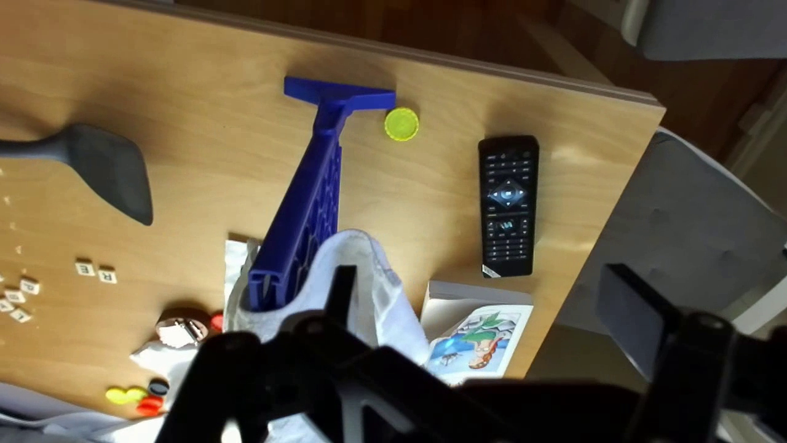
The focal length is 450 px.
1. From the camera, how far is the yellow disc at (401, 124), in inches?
16.8 inches
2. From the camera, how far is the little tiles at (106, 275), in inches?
22.1 inches
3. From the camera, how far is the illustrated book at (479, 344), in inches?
21.9 inches
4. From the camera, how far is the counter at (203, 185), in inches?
18.9 inches
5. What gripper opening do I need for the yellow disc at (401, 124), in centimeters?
3.4 centimeters
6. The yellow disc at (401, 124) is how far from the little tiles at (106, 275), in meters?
0.421 meters
